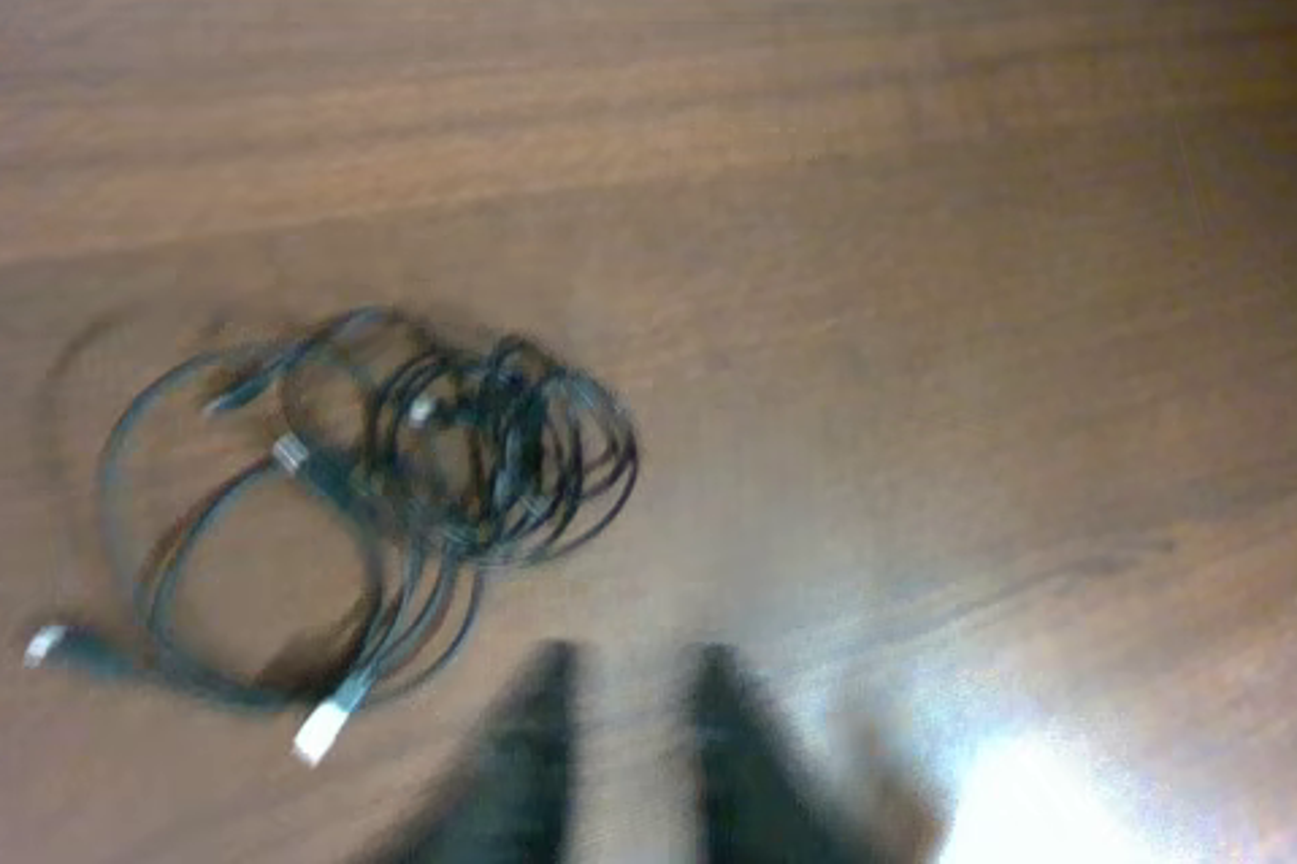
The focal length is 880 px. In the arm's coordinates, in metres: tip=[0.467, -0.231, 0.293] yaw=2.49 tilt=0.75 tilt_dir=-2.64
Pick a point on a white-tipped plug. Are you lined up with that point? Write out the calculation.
White-tipped plug: at (323, 724)
Going straight down, the gripper lands at: (400, 596)
Error right in the picture ≈ -0.027 m
Error up in the picture ≈ -0.051 m
Picture right, in the arm's axes = (cos(yaw), sin(yaw)) = (cos(2.49), sin(2.49)) = (-0.795, 0.606)
Picture up, in the arm's axes = (-sin(yaw), cos(yaw)) = (-0.606, -0.795)
Move = error right × picture right + error up × picture up = -0.027 × (-0.795, 0.606) + (-0.051) × (-0.606, -0.795) = (0.052, 0.024) m
New position = tip + move = (0.467, -0.231) + (0.052, 0.024) = (0.519, -0.207) m
Length of the move = √(0.052² + 0.024²) = 0.057 m
Lined up (within 0.02 m)? 0.057 ≥ 0.02, so no
